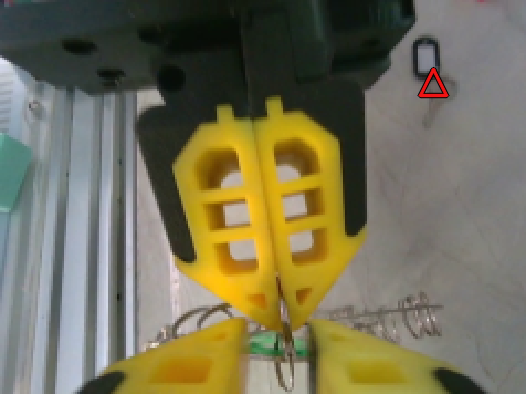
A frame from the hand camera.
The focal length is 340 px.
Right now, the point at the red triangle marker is 11.1 inches from the gripper tips.
